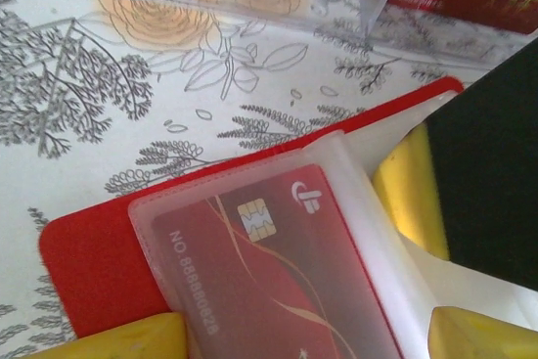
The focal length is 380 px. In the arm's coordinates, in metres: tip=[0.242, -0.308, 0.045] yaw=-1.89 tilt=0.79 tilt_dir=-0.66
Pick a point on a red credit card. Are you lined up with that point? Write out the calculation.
Red credit card: pixel (279, 296)
Where the gripper would land if lowered straight down: (296, 326)
Gap right in the picture ≈ -0.006 m
Gap up in the picture ≈ 0.008 m
Picture right, in the arm's axes = (cos(yaw), sin(yaw)) = (cos(-1.89), sin(-1.89)) = (-0.314, -0.949)
Picture up, in the arm's axes = (-sin(yaw), cos(yaw)) = (0.949, -0.314)
Move = gap right * picture right + gap up * picture up = -0.006 * (-0.314, -0.949) + 0.008 * (0.949, -0.314) = (0.009, 0.003) m
Target = tip + move = (0.242, -0.308) + (0.009, 0.003) = (0.251, -0.305) m
Distance to move = sqrt(0.009^2 + 0.003^2) = 0.009 m
Lined up (within 0.02 m)? 0.009 < 0.02, so yes
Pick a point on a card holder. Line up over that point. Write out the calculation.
Card holder: pixel (93, 267)
Where the gripper would land if lowered straight down: (296, 326)
Gap right in the picture ≈ -0.054 m
Gap up in the picture ≈ 0.016 m
Picture right, in the arm's axes = (cos(yaw), sin(yaw)) = (cos(-1.89), sin(-1.89)) = (-0.314, -0.949)
Picture up, in the arm's axes = (-sin(yaw), cos(yaw)) = (0.949, -0.314)
Move = gap right * picture right + gap up * picture up = -0.054 * (-0.314, -0.949) + 0.016 * (0.949, -0.314) = (0.032, 0.046) m
Target = tip + move = (0.242, -0.308) + (0.032, 0.046) = (0.274, -0.262) m
Distance to move = sqrt(0.032^2 + 0.046^2) = 0.056 m
Already lined up (within 0.02 m)? 0.056 >= 0.02, so no
